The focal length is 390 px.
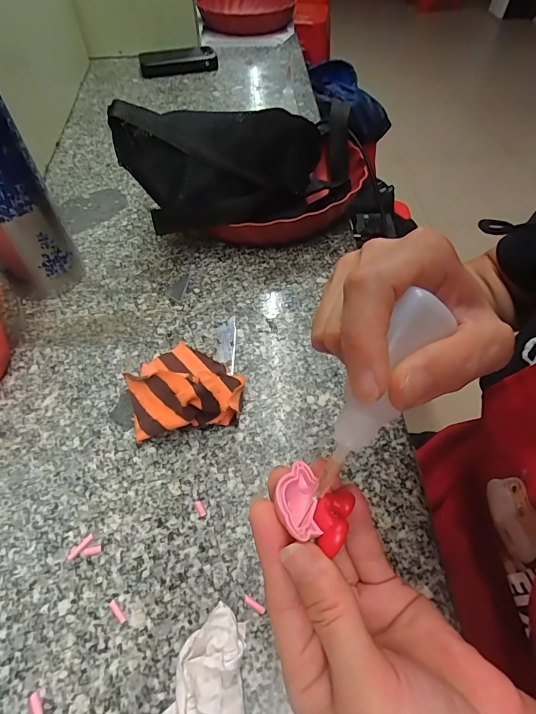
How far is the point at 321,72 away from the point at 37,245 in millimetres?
1092

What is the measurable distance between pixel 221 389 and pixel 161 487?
0.294 ft

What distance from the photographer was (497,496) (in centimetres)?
25.3

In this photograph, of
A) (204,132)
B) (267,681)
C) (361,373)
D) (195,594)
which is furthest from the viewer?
(204,132)

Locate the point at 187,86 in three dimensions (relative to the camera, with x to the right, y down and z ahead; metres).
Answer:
(-0.160, -0.539, 0.776)

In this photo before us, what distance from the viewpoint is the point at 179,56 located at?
80.5cm

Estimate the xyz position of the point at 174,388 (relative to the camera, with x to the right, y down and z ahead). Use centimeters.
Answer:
(-7.5, 2.5, 31.2)

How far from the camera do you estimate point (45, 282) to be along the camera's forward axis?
1.349ft

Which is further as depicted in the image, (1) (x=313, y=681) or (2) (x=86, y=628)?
(2) (x=86, y=628)

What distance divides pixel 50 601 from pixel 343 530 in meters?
0.21

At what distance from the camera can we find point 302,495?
0.18 metres

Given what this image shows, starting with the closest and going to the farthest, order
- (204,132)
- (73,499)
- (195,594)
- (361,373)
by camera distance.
(361,373) < (195,594) < (73,499) < (204,132)

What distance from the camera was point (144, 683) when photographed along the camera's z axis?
23.0 cm

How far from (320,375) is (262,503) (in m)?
0.20

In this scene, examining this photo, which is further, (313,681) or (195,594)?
(195,594)

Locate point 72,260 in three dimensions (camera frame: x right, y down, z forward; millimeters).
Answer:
(-210, -104, 419)

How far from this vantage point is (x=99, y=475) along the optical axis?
30.4 cm

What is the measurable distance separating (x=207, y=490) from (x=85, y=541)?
0.297 feet

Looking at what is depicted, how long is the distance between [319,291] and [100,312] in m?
0.23

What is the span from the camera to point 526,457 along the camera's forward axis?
226mm

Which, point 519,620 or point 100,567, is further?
point 100,567

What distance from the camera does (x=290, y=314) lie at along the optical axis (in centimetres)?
40.3

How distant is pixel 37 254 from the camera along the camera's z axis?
382mm
